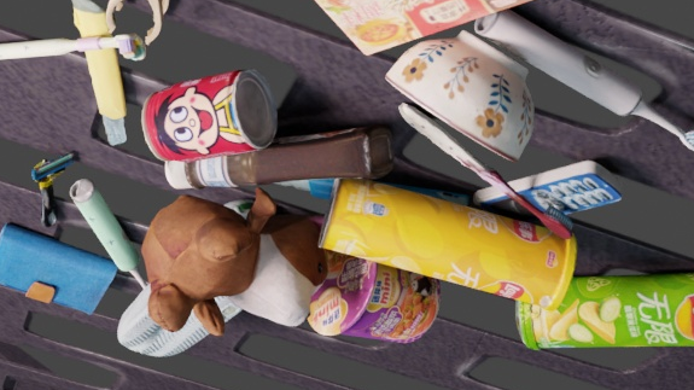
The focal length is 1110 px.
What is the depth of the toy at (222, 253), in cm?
98.4
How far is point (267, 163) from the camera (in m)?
0.92
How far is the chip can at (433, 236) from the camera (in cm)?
96.1
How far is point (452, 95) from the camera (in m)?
0.77
